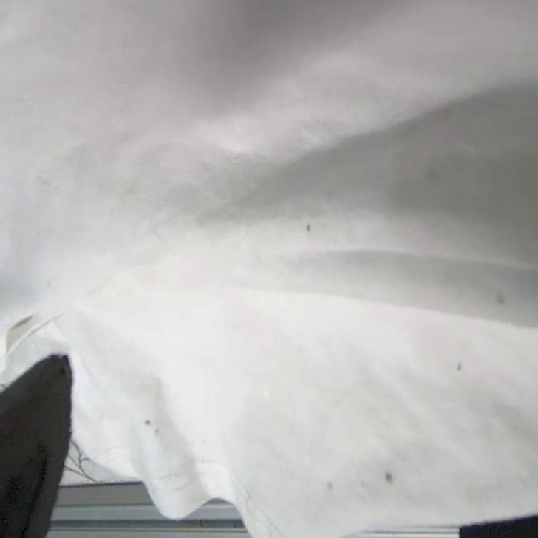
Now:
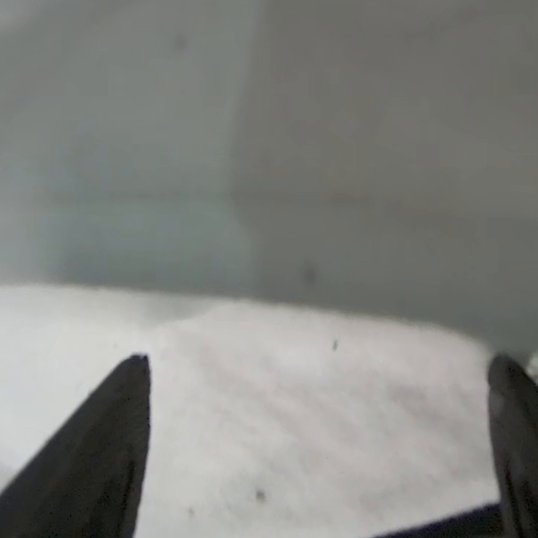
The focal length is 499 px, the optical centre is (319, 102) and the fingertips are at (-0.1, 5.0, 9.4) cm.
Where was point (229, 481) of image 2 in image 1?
[364, 463]
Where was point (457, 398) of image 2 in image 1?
out of view
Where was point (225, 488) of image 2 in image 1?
[360, 468]
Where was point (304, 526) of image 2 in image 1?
[420, 506]
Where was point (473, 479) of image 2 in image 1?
out of view
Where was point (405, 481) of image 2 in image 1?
[501, 479]
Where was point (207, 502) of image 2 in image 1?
[344, 478]
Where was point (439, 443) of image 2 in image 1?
[529, 452]
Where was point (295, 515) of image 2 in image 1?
[414, 496]
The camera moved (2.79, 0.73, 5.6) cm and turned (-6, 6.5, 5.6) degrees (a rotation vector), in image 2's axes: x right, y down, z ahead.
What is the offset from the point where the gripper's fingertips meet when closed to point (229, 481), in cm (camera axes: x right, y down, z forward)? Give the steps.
Same point in image 1: (364, 463)
Lens distortion: small
Without the rotation = (364, 463) rotated by (6, -6.5, -5.6) degrees = (336, 384)
Disparity in x = 336 − 229 = 107 px
Pixels from centre = 336 − 319 = 17 px
Depth = (focal length × move right − pixels from centre × move ahead) / disparity = (499 × 2.79 − 17 × 5.6) / 107 = (1392.21 − 95.2) / 107 = 1297.01 / 107 = 12.1 cm
Right of the camera ≈ -2.2 cm
Down from the camera ≈ 8.6 cm
Offset = (right, down, depth) − fingertips = (-2.2, 8.6, 12.1) − (-0.1, 5.0, 9.4) = (-2.1, 3.6, 2.7) cm
Would the fingertips close on that exact spot? no
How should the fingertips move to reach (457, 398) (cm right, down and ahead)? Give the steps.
Same point in image 1: out of view, so can't triangulate
Depth by eye ≈ 10.6 cm
Right of the camera ≈ 2.9 cm
Down from the camera ≈ 5.9 cm
Offset = (right, down, depth) − fingertips = (2.9, 5.9, 10.6) − (-0.1, 5.0, 9.4) = (3.0, 0.9, 1.2) cm
Would the fingertips close on that exact spot? maybe
